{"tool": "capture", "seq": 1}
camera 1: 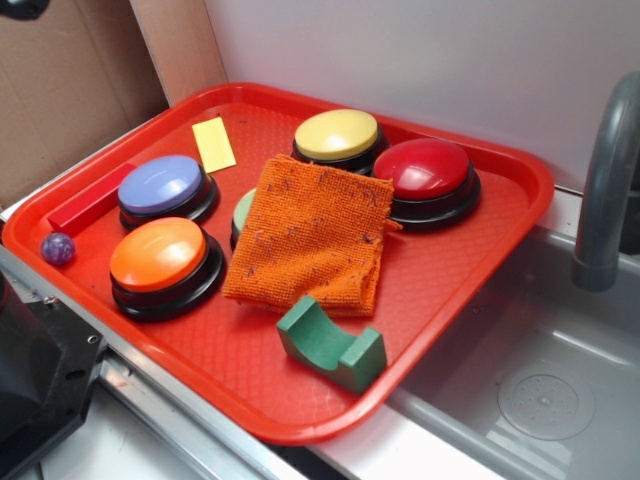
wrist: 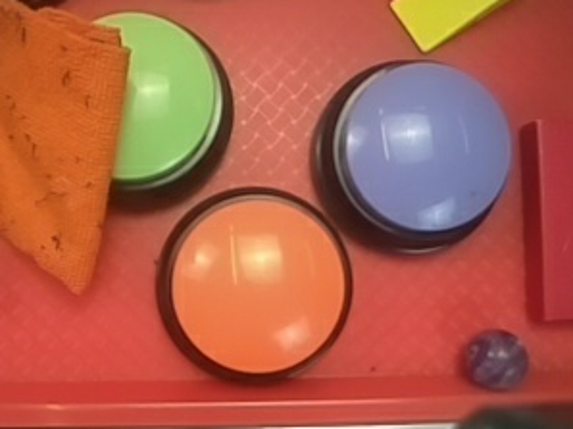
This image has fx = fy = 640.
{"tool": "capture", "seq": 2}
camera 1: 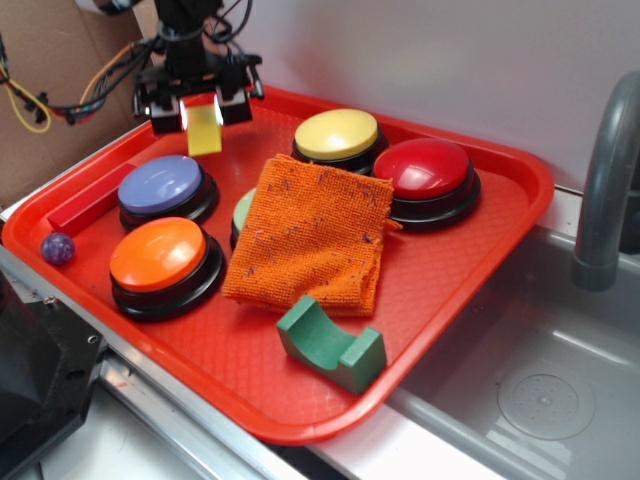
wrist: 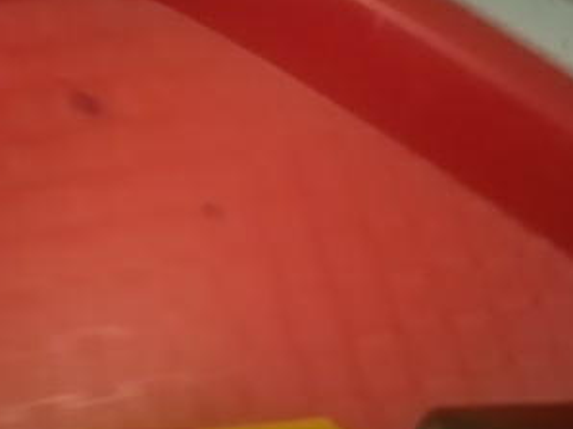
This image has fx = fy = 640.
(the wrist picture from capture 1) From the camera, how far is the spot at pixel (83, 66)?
23.5 cm
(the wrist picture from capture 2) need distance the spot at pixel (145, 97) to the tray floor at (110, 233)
2.4 cm
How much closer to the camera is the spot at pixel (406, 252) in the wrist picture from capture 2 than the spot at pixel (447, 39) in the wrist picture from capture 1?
20.9 cm
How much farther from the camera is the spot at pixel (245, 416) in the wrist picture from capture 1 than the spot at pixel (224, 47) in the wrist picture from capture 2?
16.8 cm
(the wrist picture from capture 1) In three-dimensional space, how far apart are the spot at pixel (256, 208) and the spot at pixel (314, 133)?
5.6 cm
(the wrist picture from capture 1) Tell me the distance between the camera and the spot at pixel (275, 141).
30.2 cm
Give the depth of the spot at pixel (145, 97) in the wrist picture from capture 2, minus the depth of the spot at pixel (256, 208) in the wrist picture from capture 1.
-16.3 cm
